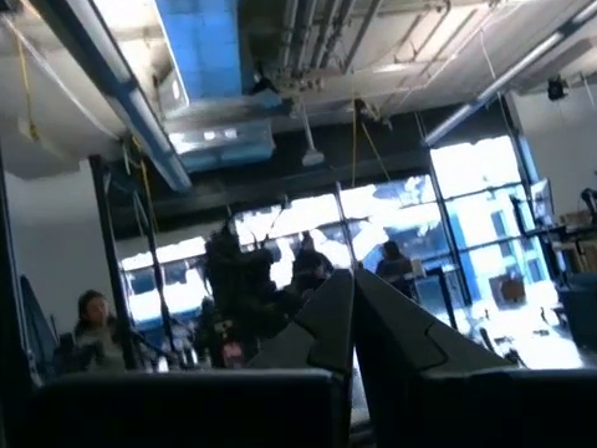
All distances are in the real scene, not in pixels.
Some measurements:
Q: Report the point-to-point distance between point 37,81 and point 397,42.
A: 3.02 meters.
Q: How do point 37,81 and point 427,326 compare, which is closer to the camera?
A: Point 427,326.
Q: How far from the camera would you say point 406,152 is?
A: 4.82 meters.
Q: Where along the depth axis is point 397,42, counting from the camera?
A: 3.72 meters.
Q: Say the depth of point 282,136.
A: 4.78 meters.
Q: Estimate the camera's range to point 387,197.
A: 4.76 meters.
